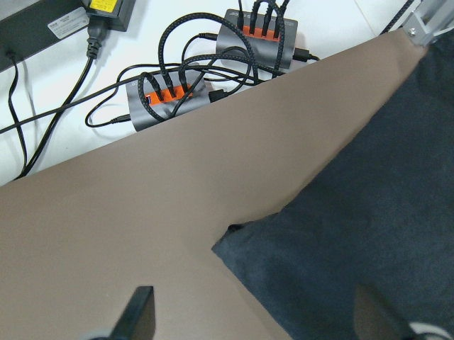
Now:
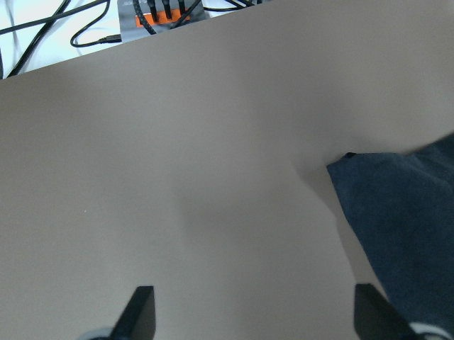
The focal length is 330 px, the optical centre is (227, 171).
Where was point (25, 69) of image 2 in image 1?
[46, 152]
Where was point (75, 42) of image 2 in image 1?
[90, 121]
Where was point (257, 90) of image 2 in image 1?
[259, 170]
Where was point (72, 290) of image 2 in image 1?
out of view
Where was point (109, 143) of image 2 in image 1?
[123, 232]
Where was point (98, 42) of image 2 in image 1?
[111, 122]
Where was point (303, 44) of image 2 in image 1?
[303, 119]
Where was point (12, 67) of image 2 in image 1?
[34, 149]
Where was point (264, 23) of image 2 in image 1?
[263, 100]
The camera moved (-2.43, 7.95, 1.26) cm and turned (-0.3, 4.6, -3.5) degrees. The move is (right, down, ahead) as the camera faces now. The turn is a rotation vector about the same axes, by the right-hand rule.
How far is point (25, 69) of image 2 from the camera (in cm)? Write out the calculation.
In image 1: (46, 152)
Lens distortion: small
Corrected for the turn = (46, 152) rotated by (0.3, -4.6, 3.5) degrees = (11, 137)
Disparity in y = 137 - 69 = 68 px
Pixels from centre = 137 - 171 = -34 px
Depth = (focal length × move down - pixels from centre × move ahead) / disparity = (330 × 7.95 - (-34) × 1.26) / 68 = (2623.5 - (-42.84)) / 68 = 2666.34 / 68 = 39.2 cm
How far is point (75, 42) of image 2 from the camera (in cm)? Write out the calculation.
In image 1: (90, 121)
Lens distortion: small
Corrected for the turn = (90, 121) rotated by (0.3, -4.6, 3.5) degrees = (61, 108)
Disparity in y = 108 - 42 = 66 px
Pixels from centre = 108 - 171 = -63 px
Depth = (focal length × move down - pixels from centre × move ahead) / disparity = (330 × 7.95 - (-63) × 1.26) / 66 = (2623.5 - (-79.38)) / 66 = 2702.88 / 66 = 41.0 cm
